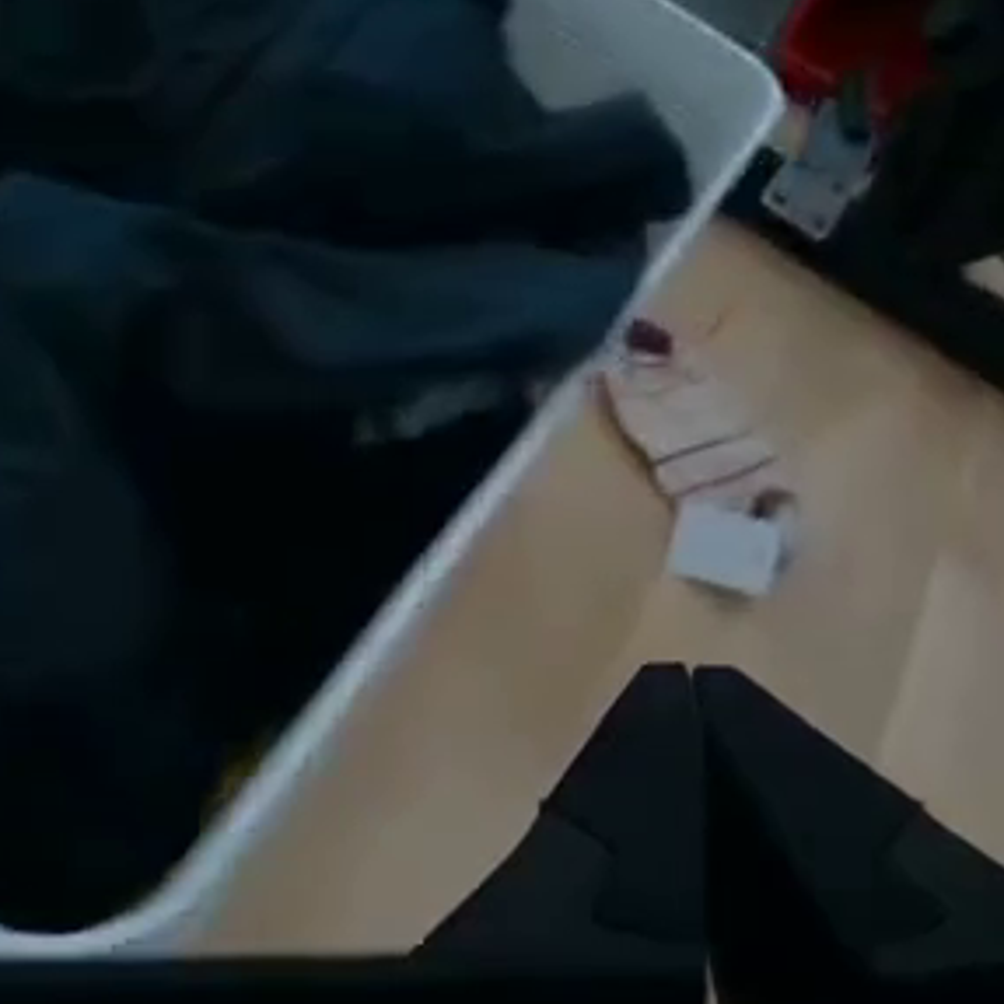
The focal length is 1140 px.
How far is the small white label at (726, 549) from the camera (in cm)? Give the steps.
Actual size ≈ 5.3 cm
Opposite edges: (672, 534), (780, 564)
Apparent size = √((780 - 672)² + (564 - 534)²) = 112 px
Distance from the camera = focal length · actual size / apparent size = 1140 · 5.3 / 112 = 53.9 cm
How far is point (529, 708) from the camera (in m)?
0.47
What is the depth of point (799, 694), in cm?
53.2
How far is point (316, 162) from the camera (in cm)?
28.3
